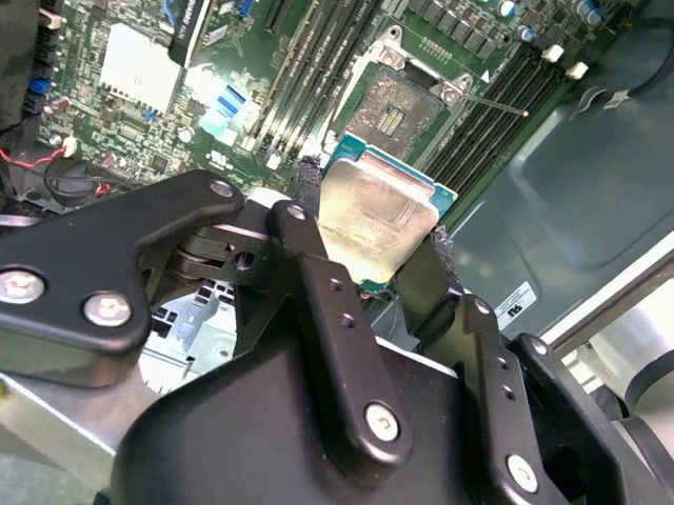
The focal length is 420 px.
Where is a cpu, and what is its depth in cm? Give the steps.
Position in the image: (370, 205)
Edges: (320, 185), (418, 244)
Span in the image = sqrt((418 - 320)**2 + (244 - 185)**2) = 114 px
True span ~ 4.2 cm
Distance = focal length * true span / span in the image = 420 * 4.2 / 114 = 15.5 cm
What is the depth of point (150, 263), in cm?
8.4
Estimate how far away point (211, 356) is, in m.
0.313
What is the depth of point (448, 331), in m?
0.118
